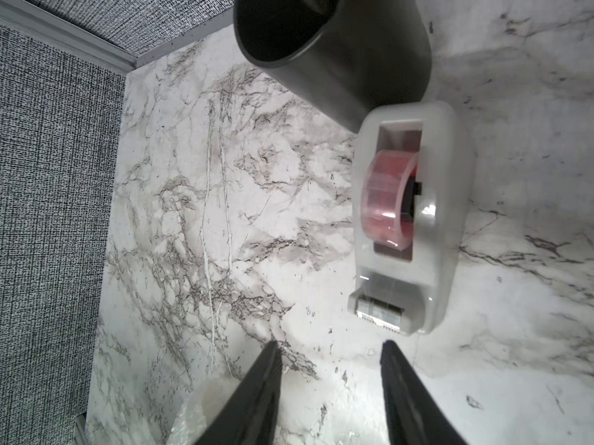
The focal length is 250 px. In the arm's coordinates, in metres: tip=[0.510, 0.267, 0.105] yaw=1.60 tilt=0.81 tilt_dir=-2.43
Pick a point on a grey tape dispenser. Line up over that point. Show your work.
Grey tape dispenser: pixel (407, 216)
Where the gripper would land: (378, 328)
Error right in the image ≈ 0.020 m
Error up in the image ≈ 0.054 m
Image right, in the arm's axes = (cos(yaw), sin(yaw)) = (cos(1.60), sin(1.60)) = (-0.029, 1.000)
Image up, in the arm's axes = (-sin(yaw), cos(yaw)) = (-1.000, -0.029)
Move = error right · image right + error up · image up = 0.020 · (-0.029, 1.000) + 0.054 · (-1.000, -0.029) = (-0.055, 0.018) m
Target = tip + move = (0.510, 0.267) + (-0.055, 0.018) = (0.455, 0.285) m
Length of the move = √((-0.055)² + 0.018²) = 0.058 m
Lined up already (within 0.02 m)? 0.058 ≥ 0.02, so no
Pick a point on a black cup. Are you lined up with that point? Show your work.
Black cup: pixel (330, 58)
Where the gripper would land: (378, 328)
Error right in the image ≈ -0.001 m
Error up in the image ≈ 0.116 m
Image right, in the arm's axes = (cos(yaw), sin(yaw)) = (cos(1.60), sin(1.60)) = (-0.029, 1.000)
Image up, in the arm's axes = (-sin(yaw), cos(yaw)) = (-1.000, -0.029)
Move = error right · image right + error up · image up = -0.001 · (-0.029, 1.000) + 0.116 · (-1.000, -0.029) = (-0.116, -0.004) m
Target = tip + move = (0.510, 0.267) + (-0.116, -0.004) = (0.394, 0.263) m
Length of the move = √((-0.116)² + (-0.004)²) = 0.116 m
Lined up (within 0.02 m)? 0.116 ≥ 0.02, so no
